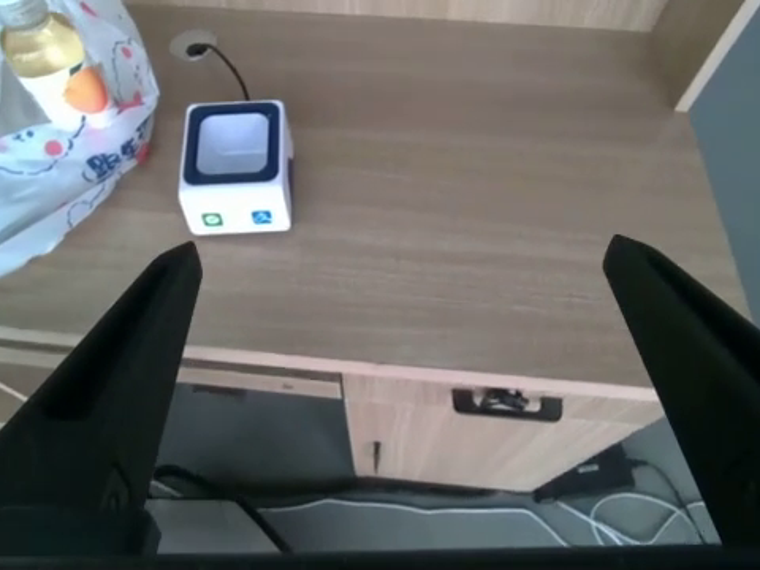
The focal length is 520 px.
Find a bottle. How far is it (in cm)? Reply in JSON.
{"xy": [56, 72], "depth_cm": 43.8}
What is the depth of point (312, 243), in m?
0.486
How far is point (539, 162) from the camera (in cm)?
54.2
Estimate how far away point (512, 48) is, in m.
0.635
